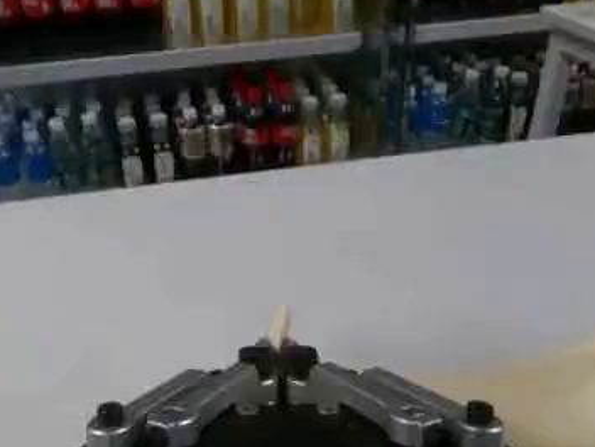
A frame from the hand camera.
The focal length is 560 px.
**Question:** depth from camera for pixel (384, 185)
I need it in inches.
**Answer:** About 20.6 inches

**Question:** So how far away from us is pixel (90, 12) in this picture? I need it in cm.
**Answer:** About 110.5 centimeters

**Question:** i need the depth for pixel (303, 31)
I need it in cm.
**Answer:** About 125.9 centimeters

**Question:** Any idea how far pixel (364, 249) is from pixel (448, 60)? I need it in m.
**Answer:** About 1.211 meters

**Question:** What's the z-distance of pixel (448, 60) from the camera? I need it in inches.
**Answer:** About 59.3 inches

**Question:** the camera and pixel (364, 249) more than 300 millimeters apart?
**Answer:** Yep

